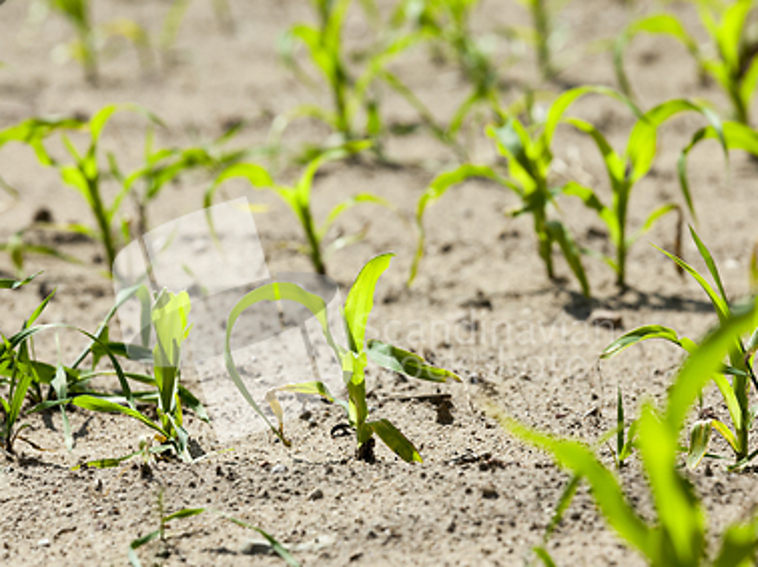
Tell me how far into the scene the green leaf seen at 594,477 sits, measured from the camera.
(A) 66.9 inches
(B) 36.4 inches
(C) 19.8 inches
(C) 19.8 inches
